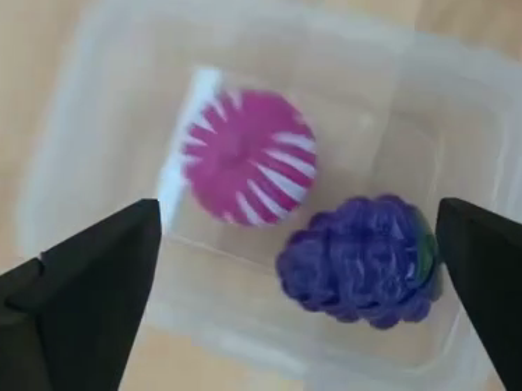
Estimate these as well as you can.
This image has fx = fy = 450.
Q1. The dark blue-purple fruit at <358, 263>: lateral and vertical shift needed to align the TCP?
Options: right by 23 mm, up by 37 mm | left by 23 mm, down by 37 mm | right by 23 mm, down by 37 mm | left by 23 mm, up by 37 mm
A1. right by 23 mm, down by 37 mm

Q2. Sideways distance, fingertips to the magenta spiky fruit at <249, 158>?
A2. Left by 15 mm

Q3. What's the approach distance from the fingertips to the dark blue-purple fruit at <358, 263>?
Options: 21 mm | 11 mm | 37 mm | 67 mm
A3. 37 mm

Q4. What is the depth value of the magenta spiky fruit at <249, 158>?
Options: 79 mm | 378 mm | 173 mm | 36 mm
A4. 173 mm

